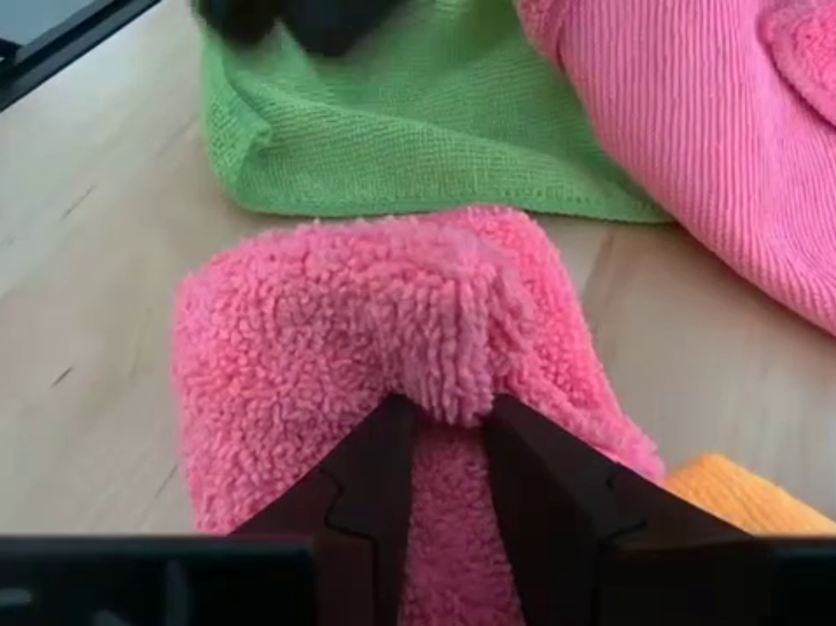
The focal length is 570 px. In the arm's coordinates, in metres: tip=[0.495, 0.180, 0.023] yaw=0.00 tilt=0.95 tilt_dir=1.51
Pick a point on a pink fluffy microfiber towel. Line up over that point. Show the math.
Pink fluffy microfiber towel: at (375, 333)
Where the gripper would land: (458, 413)
Offset right in the picture ≈ -0.016 m
Offset up in the picture ≈ 0.009 m
Picture right, in the arm's axes = (cos(yaw), sin(yaw)) = (cos(0.00), sin(0.00)) = (1.000, 0.000)
Picture up, in the arm's axes = (-sin(yaw), cos(yaw)) = (0.000, 1.000)
Move = offset right * picture right + offset up * picture up = -0.016 * (1.000, 0.000) + 0.009 * (0.000, 1.000) = (-0.016, 0.009) m
Goal = tip + move = (0.495, 0.180) + (-0.016, 0.009) = (0.479, 0.189) m
Distance to move = sqrt((-0.016)^2 + 0.009^2) = 0.018 m
Lined up before the move (within 0.02 m)? 0.018 < 0.02, so yes
